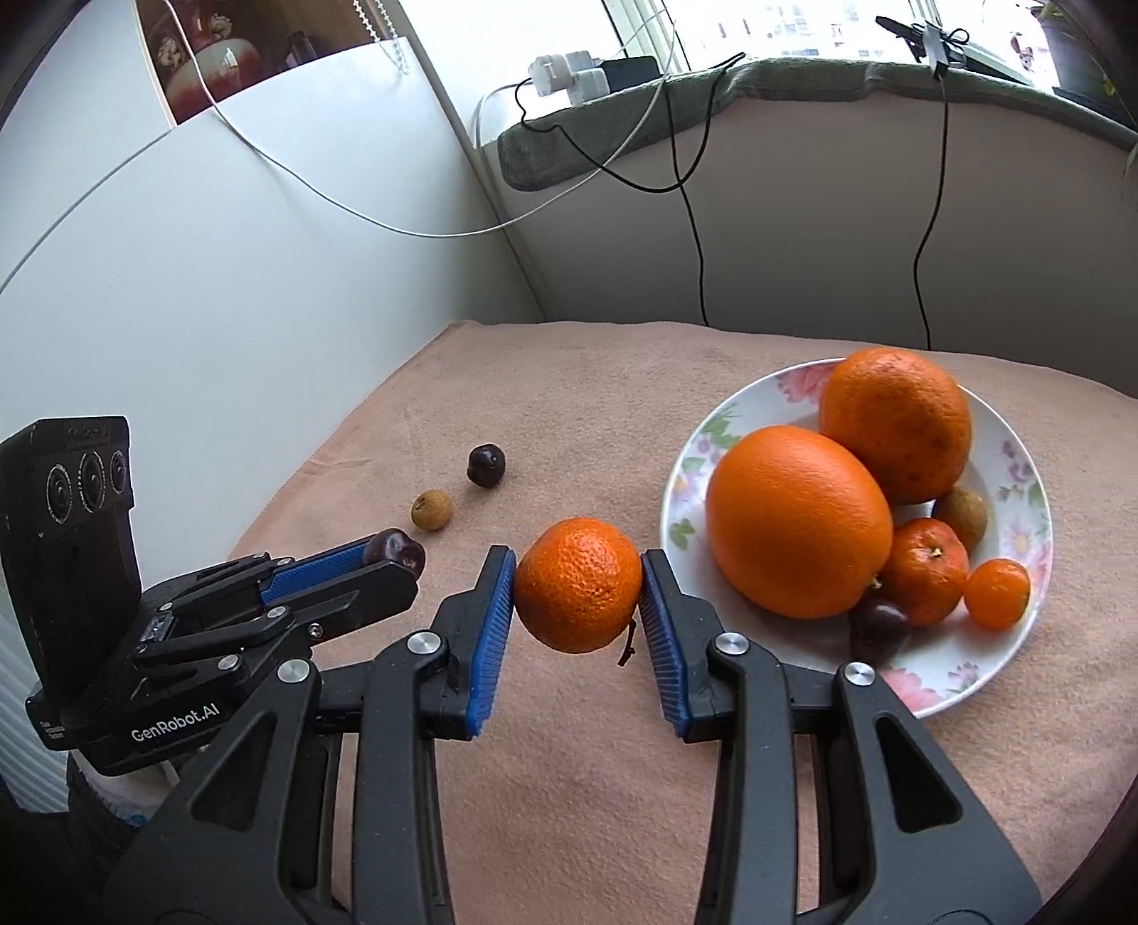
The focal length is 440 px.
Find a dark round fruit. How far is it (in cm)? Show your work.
Pixel: (488, 460)
Edges: (486, 444), (486, 487)
Span in the image = 487 - 444 = 43 px
Real span ~ 2.8 cm
Depth = focal length * real span / span in the image = 440 * 2.8 / 43 = 28.7 cm
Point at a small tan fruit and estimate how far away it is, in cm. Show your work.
Pixel: (432, 509)
Edges: (422, 530), (442, 491)
Span in the image = sqrt((442 - 422)**2 + (530 - 491)**2) = 44 px
Real span ~ 2.8 cm
Depth = focal length * real span / span in the image = 440 * 2.8 / 44 = 28.0 cm
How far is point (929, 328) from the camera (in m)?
0.305
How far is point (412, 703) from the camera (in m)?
0.061
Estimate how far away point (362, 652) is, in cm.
21.6
